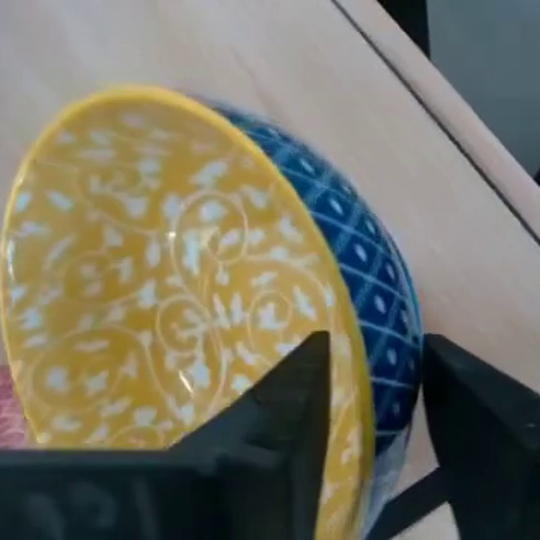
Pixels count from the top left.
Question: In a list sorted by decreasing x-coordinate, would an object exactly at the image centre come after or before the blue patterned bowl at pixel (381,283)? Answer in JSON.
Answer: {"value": "after"}

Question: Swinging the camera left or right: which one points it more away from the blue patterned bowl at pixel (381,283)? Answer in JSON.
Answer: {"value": "left"}

